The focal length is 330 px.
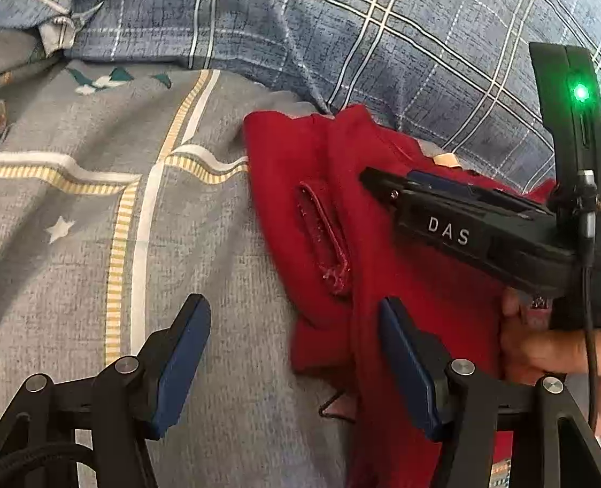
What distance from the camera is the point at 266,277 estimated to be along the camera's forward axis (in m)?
0.157

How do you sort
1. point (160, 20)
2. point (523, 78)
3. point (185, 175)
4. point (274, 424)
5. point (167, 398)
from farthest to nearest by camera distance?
point (523, 78) > point (160, 20) > point (185, 175) > point (274, 424) > point (167, 398)

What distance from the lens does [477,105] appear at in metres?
0.289

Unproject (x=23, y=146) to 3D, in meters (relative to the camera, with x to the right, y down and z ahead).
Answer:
(-0.144, -0.048, 0.120)

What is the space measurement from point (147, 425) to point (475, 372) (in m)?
0.083

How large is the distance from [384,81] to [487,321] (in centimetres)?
23.0

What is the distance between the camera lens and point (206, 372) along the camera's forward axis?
122mm

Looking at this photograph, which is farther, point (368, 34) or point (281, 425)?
point (368, 34)

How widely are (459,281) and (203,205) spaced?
0.134 meters

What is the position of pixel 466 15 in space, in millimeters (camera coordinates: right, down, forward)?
(163, -217, 230)

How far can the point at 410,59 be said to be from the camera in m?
0.256

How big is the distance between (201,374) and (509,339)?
0.460ft

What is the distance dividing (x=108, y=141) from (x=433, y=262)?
7.24 inches

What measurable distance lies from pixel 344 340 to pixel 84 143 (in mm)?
162

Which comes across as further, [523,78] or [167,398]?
[523,78]

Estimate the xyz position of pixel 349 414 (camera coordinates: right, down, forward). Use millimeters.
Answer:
(22, 76, 132)

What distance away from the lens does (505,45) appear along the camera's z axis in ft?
0.819

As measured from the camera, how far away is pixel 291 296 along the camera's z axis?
152mm

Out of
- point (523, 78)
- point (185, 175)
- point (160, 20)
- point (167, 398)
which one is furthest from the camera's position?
point (523, 78)

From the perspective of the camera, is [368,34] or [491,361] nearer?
[491,361]

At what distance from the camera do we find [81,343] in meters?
0.107

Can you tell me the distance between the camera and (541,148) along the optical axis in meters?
0.326

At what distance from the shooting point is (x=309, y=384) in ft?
0.444
